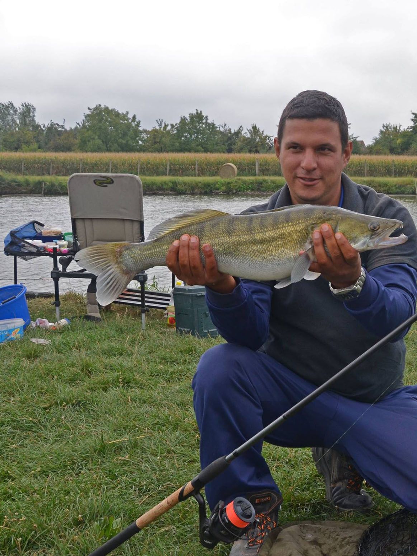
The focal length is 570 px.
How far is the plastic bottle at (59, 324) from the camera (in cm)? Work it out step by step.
Edge pixels: (49, 329), (69, 319)
Real span ≈ 22.3 cm
Span in pixels = sqrt((69 - 49)^2 + (329 - 319)^2) = 22 px
Depth = focal length * real span / span in pixels = 570 * 22.3 / 22 = 577.8 cm
